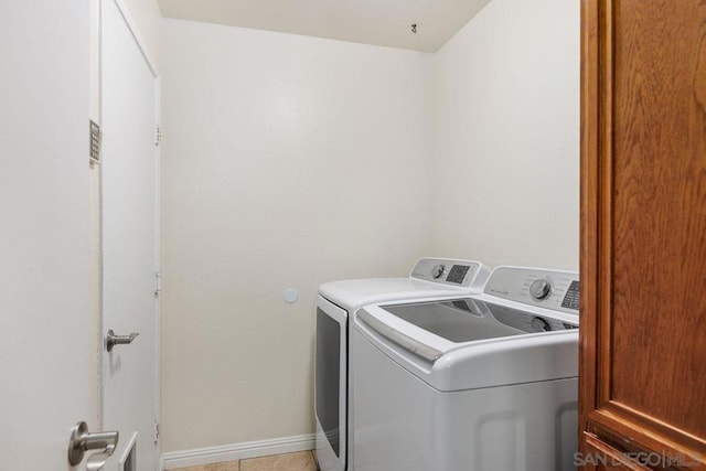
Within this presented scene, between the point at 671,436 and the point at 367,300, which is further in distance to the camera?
the point at 367,300

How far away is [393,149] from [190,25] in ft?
4.42

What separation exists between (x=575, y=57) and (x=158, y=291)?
2.13 meters

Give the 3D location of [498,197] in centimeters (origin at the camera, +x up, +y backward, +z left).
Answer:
(18, -181, -71)

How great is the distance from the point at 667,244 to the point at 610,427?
0.36 m

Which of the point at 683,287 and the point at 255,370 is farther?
the point at 255,370

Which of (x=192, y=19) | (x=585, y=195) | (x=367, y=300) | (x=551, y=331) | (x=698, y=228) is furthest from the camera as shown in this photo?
(x=192, y=19)

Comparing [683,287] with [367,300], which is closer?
[683,287]

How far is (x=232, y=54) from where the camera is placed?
6.89ft

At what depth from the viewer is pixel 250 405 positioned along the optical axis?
213cm

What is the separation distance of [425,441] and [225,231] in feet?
5.29

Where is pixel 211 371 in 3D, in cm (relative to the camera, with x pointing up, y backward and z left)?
(-76, -207, 80)

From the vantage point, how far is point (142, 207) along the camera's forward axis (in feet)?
5.24

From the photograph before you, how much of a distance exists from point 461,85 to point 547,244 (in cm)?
111

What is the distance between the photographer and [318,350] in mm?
1940

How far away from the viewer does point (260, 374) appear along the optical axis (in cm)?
214

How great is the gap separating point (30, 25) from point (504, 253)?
1.76 m

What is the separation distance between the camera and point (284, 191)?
86.0 inches

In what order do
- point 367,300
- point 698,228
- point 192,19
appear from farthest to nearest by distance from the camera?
point 192,19
point 367,300
point 698,228

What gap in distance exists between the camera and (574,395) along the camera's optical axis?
907 millimetres

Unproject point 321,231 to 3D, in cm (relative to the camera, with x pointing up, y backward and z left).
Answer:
(3, -223, 19)

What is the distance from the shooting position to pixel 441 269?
197 cm

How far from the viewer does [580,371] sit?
2.49 ft
